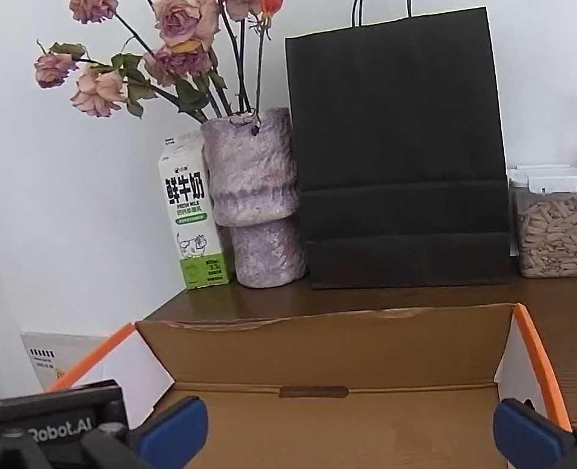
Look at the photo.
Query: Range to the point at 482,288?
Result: roughly 51 centimeters
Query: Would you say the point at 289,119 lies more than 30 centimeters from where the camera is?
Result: yes
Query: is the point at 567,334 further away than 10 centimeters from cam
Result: yes
